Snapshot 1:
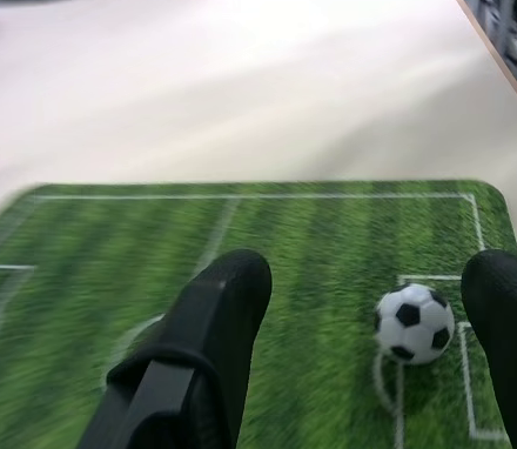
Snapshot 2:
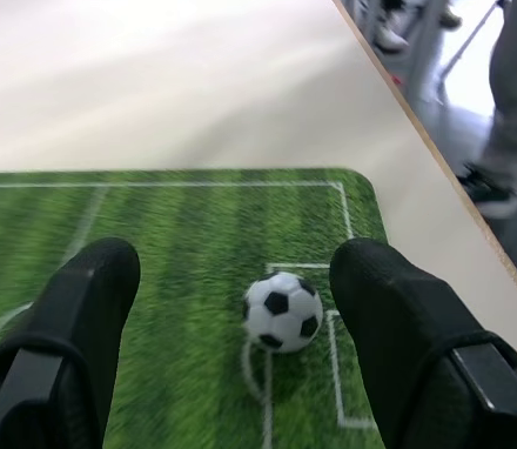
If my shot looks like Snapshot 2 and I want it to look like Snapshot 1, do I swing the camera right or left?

left

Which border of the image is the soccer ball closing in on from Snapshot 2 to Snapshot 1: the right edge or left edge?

right edge

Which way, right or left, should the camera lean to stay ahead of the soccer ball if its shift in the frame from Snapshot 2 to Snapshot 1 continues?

right

